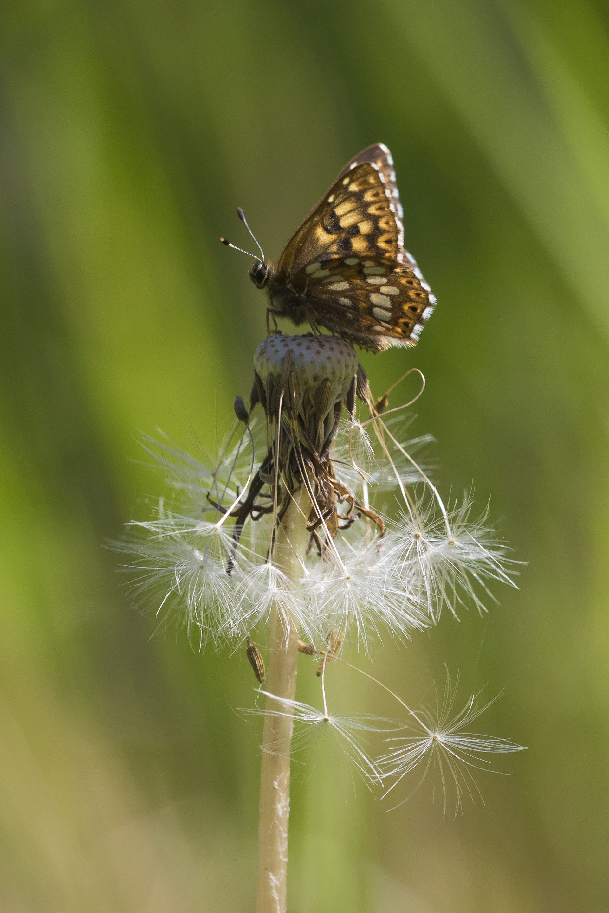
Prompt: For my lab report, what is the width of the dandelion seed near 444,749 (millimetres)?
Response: 13

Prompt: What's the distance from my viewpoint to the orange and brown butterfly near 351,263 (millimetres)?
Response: 66

